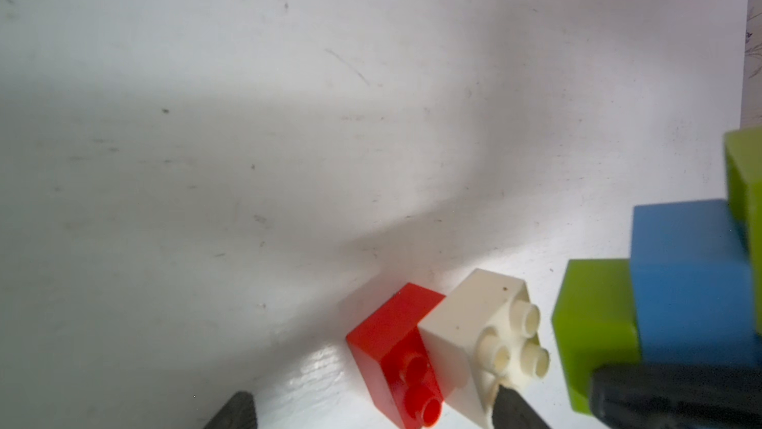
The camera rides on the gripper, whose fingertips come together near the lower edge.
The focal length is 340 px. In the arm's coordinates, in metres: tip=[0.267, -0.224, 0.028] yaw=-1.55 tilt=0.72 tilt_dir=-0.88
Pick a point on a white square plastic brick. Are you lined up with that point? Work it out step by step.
White square plastic brick: pixel (478, 331)
Going straight down, the gripper lands at: (342, 376)
Error right in the picture ≈ 0.021 m
Error up in the picture ≈ 0.022 m
Picture right, in the arm's axes = (cos(yaw), sin(yaw)) = (cos(-1.55), sin(-1.55)) = (0.021, -1.000)
Picture up, in the arm's axes = (-sin(yaw), cos(yaw)) = (1.000, 0.021)
Move = error right * picture right + error up * picture up = 0.021 * (0.021, -1.000) + 0.022 * (1.000, 0.021) = (0.022, -0.021) m
New position = tip + move = (0.267, -0.224) + (0.022, -0.021) = (0.289, -0.245) m
Length of the move = sqrt(0.022^2 + (-0.021)^2) = 0.030 m
Lined up (within 0.02 m)? 0.030 >= 0.02, so no
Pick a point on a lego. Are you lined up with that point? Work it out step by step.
Lego: pixel (386, 346)
Going straight down, the gripper lands at: (342, 376)
Error right in the picture ≈ 0.005 m
Error up in the picture ≈ 0.015 m
Picture right, in the arm's axes = (cos(yaw), sin(yaw)) = (cos(-1.55), sin(-1.55)) = (0.021, -1.000)
Picture up, in the arm's axes = (-sin(yaw), cos(yaw)) = (1.000, 0.021)
Move = error right * picture right + error up * picture up = 0.005 * (0.021, -1.000) + 0.015 * (1.000, 0.021) = (0.015, -0.005) m
New position = tip + move = (0.267, -0.224) + (0.015, -0.005) = (0.282, -0.229) m
Length of the move = sqrt(0.015^2 + (-0.005)^2) = 0.016 m
Lined up (within 0.02 m)? 0.016 < 0.02, so yes
